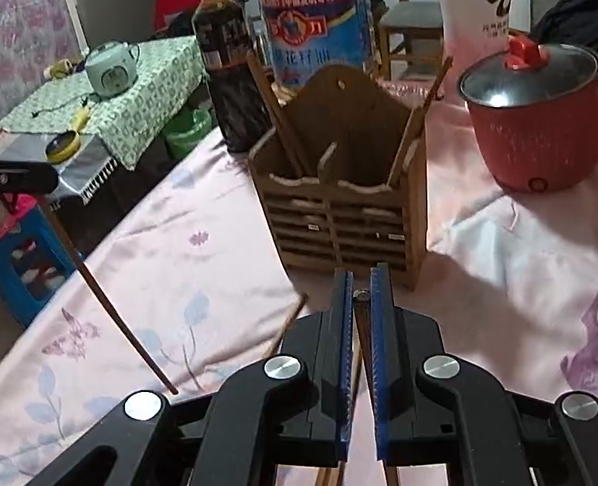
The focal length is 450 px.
the spot at [50, 9] depth estimate - 2.1 meters
the spot at [40, 3] depth estimate - 2.0 meters
the spot at [83, 215] depth estimate - 2.0 meters
the spot at [479, 192] depth estimate - 0.5 meters
the spot at [550, 30] depth estimate - 0.8 meters
the spot at [423, 28] depth estimate - 2.0 meters
the spot at [479, 192] → the spot at [40, 3] length - 2.7 meters
